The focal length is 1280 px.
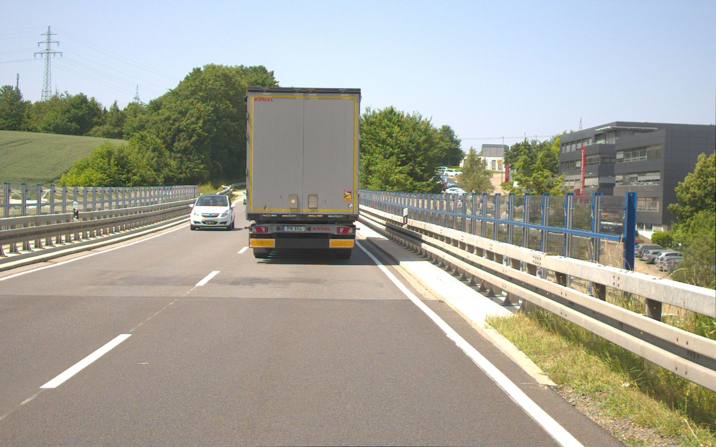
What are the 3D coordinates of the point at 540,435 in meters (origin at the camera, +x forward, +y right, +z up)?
(8.42, 1.22, -1.42)

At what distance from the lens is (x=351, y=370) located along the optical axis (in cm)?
1155

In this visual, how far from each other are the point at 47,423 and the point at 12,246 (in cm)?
2017

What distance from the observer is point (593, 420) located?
9054 millimetres

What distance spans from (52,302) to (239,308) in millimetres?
2756

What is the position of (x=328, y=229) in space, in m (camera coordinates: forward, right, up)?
(28.44, -0.60, -0.23)

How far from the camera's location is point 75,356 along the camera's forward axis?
12.3m

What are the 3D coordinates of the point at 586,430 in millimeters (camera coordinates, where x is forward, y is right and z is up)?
(8613, 1558, -1418)

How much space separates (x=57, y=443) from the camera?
797 cm

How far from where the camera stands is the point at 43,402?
9.68 meters

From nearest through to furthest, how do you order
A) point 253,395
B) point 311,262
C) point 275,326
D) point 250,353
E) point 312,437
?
point 312,437 → point 253,395 → point 250,353 → point 275,326 → point 311,262

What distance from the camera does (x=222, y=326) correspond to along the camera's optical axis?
15.4 meters

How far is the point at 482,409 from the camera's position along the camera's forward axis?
9423mm

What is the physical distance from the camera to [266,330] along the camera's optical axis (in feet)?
48.8

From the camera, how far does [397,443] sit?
8106mm

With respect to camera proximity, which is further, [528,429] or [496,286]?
[496,286]

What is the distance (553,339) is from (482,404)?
3801mm

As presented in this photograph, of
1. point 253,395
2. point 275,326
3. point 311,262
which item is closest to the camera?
point 253,395

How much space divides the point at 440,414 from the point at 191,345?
4.60 meters

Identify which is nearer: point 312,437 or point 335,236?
point 312,437

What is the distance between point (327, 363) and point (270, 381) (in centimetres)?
116

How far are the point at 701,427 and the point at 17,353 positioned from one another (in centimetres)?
669

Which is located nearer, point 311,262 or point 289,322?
point 289,322
